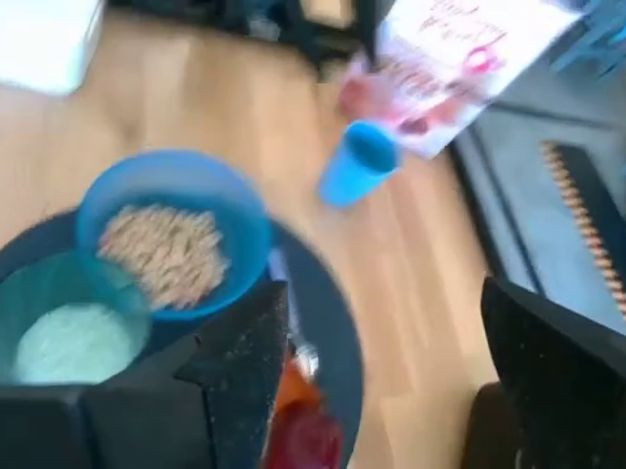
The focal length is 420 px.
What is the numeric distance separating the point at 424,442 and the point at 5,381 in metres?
0.41

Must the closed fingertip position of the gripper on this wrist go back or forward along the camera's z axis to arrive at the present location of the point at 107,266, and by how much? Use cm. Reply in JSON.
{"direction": "forward", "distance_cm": 28.8}

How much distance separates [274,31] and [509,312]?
666mm

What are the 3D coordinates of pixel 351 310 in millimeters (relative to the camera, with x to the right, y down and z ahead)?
(47, 92, 510)

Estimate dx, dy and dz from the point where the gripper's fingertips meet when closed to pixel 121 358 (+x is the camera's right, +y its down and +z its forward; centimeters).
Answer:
(-19.1, 9.5, 28.7)

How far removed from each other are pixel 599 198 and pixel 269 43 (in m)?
2.70

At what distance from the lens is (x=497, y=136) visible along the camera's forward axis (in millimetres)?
2422

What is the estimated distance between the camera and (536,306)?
8.2 centimetres

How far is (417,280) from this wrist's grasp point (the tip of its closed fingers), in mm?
483

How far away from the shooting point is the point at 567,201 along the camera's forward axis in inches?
95.23

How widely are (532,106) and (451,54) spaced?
2.65m

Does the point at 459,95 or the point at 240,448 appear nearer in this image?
the point at 240,448

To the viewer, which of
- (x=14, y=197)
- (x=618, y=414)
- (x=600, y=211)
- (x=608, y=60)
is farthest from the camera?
(x=608, y=60)

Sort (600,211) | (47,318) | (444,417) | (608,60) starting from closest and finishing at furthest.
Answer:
(47,318)
(444,417)
(600,211)
(608,60)

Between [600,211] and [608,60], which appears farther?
[608,60]

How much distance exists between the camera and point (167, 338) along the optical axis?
417mm

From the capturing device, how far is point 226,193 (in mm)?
460

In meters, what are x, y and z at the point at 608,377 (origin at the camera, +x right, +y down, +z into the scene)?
(0.044, 0.021, 0.060)

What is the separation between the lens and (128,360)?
0.40 metres

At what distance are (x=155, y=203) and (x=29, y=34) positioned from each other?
207mm

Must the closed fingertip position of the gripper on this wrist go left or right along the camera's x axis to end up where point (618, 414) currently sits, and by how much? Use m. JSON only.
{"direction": "right", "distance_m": 0.027}

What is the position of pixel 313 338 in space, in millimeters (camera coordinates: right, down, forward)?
(1, 116, 475)

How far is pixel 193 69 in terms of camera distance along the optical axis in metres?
0.58

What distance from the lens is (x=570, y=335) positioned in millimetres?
69

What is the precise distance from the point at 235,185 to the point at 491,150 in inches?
86.81

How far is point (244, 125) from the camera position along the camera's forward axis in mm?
575

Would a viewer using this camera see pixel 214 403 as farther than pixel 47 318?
No
